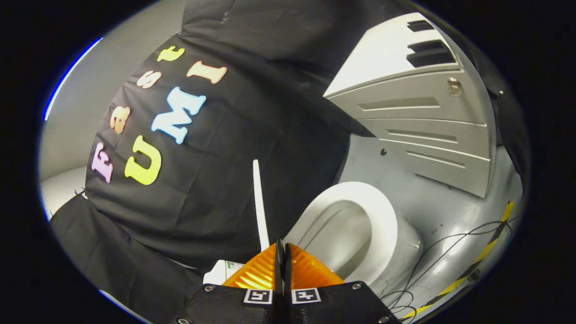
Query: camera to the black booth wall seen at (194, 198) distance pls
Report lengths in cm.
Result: 91.1 cm
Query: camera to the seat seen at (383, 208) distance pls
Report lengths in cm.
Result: 27.1 cm
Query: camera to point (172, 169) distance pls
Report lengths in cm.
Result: 86.8 cm
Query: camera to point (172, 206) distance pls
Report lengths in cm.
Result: 84.9 cm
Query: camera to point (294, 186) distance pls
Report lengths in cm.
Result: 114.3 cm
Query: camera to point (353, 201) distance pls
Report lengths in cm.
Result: 35.9 cm
